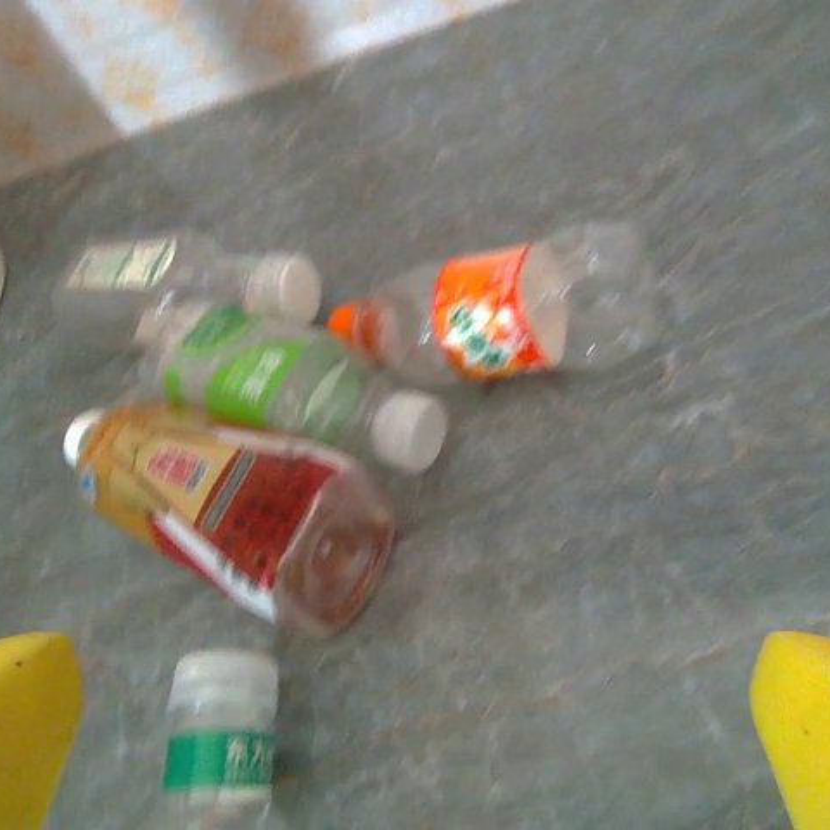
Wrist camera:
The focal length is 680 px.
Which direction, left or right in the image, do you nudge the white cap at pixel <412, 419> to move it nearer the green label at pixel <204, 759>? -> Left
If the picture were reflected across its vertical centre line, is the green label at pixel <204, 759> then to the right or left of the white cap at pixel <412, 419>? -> Right
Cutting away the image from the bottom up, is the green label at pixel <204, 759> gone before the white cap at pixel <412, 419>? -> Yes
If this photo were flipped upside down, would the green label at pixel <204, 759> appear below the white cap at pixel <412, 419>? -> No
